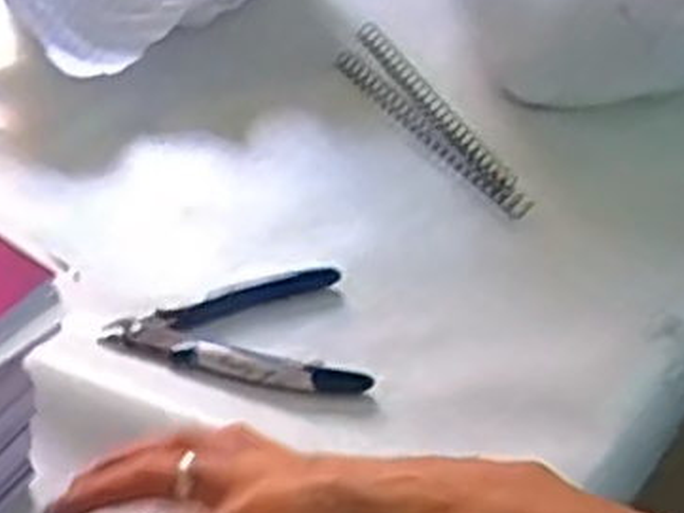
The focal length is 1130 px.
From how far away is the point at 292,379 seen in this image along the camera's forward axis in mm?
522

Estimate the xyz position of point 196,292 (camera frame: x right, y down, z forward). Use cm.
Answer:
(-7.3, 1.8, 56.1)

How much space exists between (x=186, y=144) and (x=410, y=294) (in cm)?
15.6

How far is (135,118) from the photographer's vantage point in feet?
2.05

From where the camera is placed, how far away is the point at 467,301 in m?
0.57

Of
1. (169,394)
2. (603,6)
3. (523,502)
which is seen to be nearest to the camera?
(523,502)

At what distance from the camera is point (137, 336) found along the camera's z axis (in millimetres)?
531

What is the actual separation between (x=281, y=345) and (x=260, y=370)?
22 mm

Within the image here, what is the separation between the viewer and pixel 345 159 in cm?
63.8

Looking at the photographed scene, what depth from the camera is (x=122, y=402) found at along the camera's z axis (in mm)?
500

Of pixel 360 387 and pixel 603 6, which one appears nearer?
pixel 360 387

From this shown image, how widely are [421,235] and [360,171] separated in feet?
0.19

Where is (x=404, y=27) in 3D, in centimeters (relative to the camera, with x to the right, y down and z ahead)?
(3.9, -15.1, 76.6)

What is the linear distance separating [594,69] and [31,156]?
12.15 inches

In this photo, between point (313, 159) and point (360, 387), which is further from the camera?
point (313, 159)

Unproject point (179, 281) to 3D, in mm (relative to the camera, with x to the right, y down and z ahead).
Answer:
(-82, 12, 565)

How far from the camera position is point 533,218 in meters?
0.61

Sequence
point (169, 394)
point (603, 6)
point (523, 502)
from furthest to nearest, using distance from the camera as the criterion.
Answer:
point (603, 6) → point (169, 394) → point (523, 502)

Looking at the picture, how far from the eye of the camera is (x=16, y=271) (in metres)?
0.37

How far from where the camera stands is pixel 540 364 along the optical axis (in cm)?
55.0

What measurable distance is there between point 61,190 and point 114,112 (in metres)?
0.06

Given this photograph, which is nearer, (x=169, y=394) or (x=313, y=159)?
(x=169, y=394)

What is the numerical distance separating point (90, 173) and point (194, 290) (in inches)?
4.20
